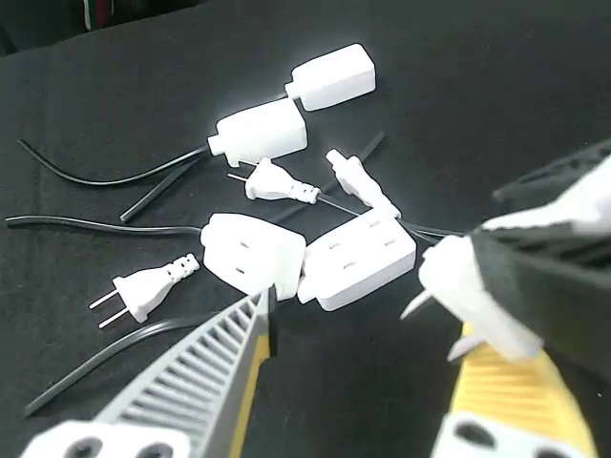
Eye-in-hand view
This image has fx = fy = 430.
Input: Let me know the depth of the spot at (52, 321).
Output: 21 cm.
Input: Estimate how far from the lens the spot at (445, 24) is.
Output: 33 cm.
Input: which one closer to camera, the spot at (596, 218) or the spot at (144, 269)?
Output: The spot at (596, 218).
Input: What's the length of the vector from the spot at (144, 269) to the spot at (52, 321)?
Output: 5 cm.
